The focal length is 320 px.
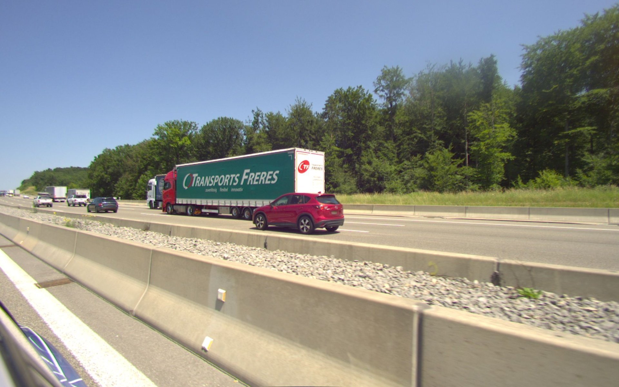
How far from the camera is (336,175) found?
17.1 meters

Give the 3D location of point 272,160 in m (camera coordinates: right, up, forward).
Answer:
(-1.83, 1.81, 18.60)

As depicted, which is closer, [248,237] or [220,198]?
[248,237]

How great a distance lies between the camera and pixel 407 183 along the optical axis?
54.6 m

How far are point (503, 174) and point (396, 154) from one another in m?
22.5

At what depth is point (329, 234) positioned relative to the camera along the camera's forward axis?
42.7 ft

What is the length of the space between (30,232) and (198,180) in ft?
48.0

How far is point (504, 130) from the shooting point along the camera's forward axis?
41.0 metres

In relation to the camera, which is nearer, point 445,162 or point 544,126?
point 445,162

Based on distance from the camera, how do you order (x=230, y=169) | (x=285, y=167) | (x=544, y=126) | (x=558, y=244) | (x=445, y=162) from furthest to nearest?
1. (x=544, y=126)
2. (x=445, y=162)
3. (x=230, y=169)
4. (x=285, y=167)
5. (x=558, y=244)

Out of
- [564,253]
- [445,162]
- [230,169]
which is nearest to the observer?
[564,253]

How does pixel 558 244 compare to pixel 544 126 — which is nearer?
pixel 558 244

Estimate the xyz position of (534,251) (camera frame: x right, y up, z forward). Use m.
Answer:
(6.10, -1.53, 8.55)

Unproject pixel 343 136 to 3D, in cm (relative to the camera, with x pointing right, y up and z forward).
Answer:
(936, 1327, 7850)

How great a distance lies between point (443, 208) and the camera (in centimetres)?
2239

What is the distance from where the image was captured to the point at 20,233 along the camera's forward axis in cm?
1043

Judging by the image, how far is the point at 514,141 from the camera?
194 feet

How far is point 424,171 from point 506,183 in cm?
2007

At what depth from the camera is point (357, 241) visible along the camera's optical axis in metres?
10.7

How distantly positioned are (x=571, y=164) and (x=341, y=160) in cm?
5078

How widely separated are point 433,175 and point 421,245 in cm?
3916

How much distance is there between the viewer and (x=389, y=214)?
36.4 ft

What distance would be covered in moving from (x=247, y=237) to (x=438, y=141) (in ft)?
176
